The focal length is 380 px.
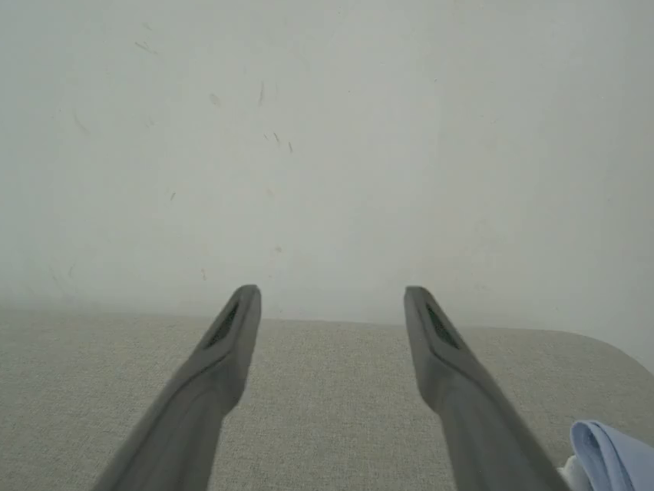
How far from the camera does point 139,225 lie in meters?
0.58

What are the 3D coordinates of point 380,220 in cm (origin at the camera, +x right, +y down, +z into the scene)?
(7.5, -3.5, 53.6)

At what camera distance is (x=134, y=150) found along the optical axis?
530 millimetres

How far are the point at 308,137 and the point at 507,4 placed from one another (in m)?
0.27

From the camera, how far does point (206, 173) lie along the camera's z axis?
1.750ft

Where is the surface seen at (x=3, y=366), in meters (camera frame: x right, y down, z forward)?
(-0.314, 0.117, 0.362)

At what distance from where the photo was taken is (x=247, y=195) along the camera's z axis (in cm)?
54.2

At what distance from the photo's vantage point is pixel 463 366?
0.08m

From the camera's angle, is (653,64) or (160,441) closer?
(160,441)

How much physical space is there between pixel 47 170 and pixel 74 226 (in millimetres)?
90

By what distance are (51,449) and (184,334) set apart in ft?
0.56

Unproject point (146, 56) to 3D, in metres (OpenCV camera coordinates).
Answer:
(-0.227, -0.237, 0.475)

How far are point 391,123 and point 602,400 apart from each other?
37.2 centimetres

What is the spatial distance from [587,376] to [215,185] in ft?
1.64

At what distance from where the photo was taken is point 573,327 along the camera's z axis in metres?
0.57

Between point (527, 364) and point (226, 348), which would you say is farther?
point (527, 364)

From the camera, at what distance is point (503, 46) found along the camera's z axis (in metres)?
0.43

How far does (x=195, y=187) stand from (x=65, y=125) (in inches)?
7.68

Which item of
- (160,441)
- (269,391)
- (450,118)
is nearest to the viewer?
(160,441)

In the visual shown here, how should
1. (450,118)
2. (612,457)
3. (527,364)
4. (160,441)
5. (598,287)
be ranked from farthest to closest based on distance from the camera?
(598,287) > (450,118) > (527,364) > (612,457) > (160,441)

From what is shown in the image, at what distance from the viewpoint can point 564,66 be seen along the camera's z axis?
0.44 meters

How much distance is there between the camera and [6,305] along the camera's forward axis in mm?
688
